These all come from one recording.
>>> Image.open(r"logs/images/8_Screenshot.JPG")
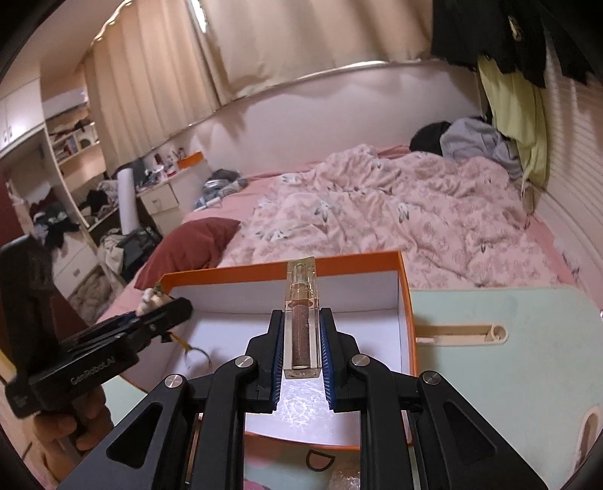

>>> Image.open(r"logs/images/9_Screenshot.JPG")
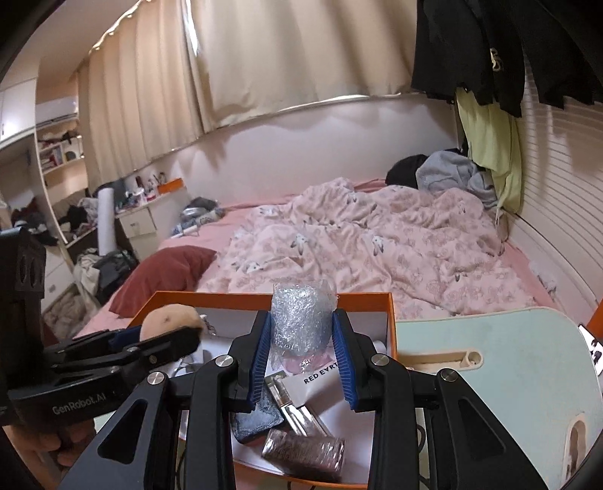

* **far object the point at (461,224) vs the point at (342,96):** point at (342,96)
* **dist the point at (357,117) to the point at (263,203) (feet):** 2.6
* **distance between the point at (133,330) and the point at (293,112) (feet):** 4.5
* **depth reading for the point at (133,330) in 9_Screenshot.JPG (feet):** 0.5
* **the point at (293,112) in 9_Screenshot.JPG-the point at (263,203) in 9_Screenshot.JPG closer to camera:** point at (293,112) in 9_Screenshot.JPG
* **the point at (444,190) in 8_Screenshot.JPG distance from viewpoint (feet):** 2.2
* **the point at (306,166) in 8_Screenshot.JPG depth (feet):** 4.5
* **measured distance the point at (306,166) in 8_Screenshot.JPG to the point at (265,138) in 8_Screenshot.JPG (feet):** 1.1
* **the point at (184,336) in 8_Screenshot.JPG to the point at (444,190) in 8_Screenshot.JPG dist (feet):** 2.7
